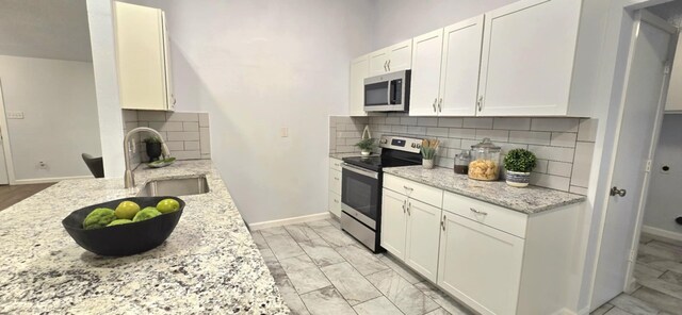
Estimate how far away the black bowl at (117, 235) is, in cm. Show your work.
Edge pixels: (61, 223), (185, 205)
Real span ≈ 35.9 cm
Span in pixels = √((185 - 61)² + (223 - 205)²) = 125 px
Focal length ≈ 290 px
Distance from the camera = focal length · real span / span in pixels = 290 · 35.9 / 125 = 83.3 cm
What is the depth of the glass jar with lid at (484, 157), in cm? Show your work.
Edge pixels: (485, 138), (485, 181)
Real span ≈ 32.7 cm
Span in pixels = 181 - 138 = 43 px
Distance from the camera = focal length · real span / span in pixels = 290 · 32.7 / 43 = 220.5 cm
